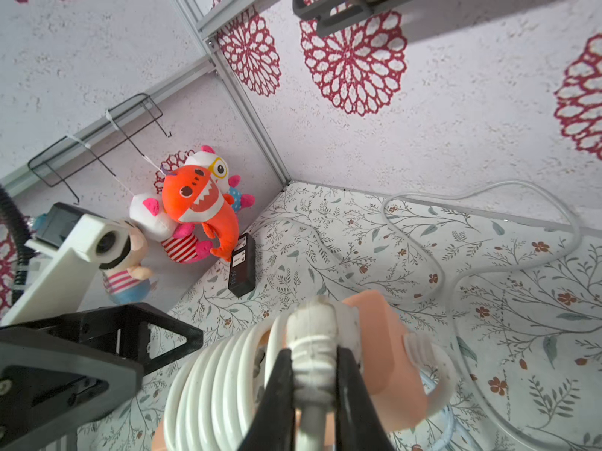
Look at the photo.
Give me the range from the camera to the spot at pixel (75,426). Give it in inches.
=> 6.3 inches
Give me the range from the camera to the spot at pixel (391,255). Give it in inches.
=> 17.7 inches
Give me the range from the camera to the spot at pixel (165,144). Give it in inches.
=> 24.6 inches
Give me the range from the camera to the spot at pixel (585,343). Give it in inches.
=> 10.1 inches
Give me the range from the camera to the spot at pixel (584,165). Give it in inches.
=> 12.3 inches
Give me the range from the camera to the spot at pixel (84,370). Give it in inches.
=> 6.2 inches
